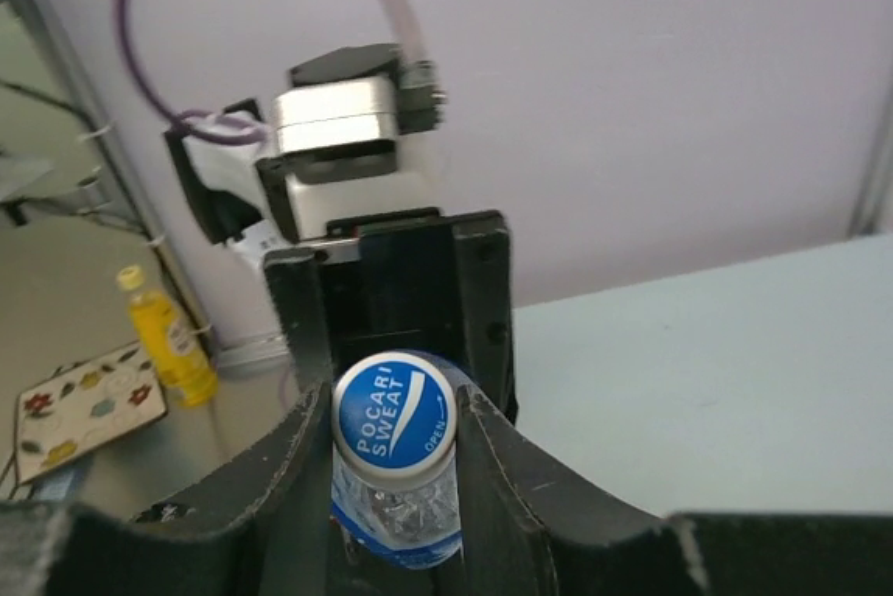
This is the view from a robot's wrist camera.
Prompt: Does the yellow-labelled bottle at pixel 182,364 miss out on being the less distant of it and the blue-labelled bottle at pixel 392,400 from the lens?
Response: Yes

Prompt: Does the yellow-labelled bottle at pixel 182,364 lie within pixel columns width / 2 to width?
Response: No

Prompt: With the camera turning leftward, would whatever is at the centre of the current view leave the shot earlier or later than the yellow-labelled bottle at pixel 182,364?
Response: Earlier

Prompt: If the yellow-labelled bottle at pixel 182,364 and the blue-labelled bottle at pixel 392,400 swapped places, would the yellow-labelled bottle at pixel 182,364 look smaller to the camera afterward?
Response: No

